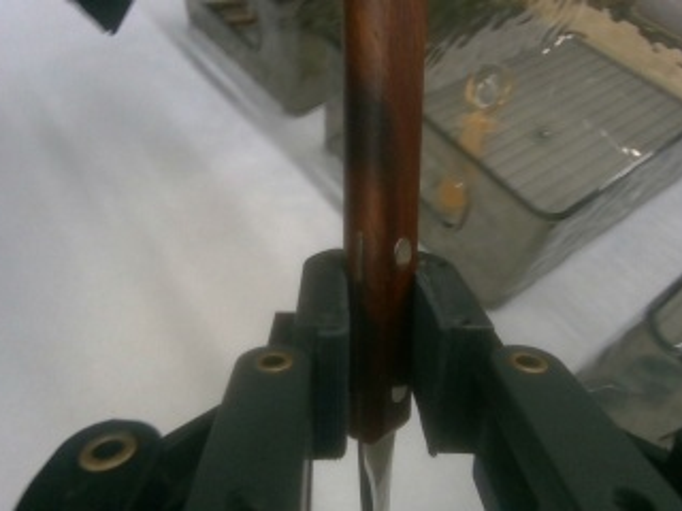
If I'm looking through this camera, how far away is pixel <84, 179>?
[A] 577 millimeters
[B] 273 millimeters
[B]
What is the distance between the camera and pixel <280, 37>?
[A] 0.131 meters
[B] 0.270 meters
[B]
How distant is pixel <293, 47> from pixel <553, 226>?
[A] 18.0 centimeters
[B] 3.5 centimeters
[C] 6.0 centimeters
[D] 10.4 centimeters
[A]
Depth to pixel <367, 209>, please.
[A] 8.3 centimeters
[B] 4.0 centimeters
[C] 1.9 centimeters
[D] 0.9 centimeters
[A]
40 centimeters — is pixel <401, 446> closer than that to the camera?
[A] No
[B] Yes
[B]
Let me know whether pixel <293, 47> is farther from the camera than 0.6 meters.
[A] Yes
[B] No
[B]
